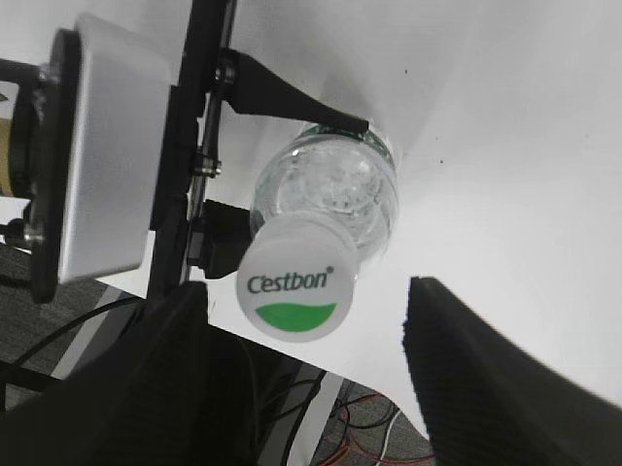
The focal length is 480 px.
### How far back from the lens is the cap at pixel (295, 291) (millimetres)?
121 mm.

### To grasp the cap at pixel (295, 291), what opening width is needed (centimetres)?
2.9 cm.

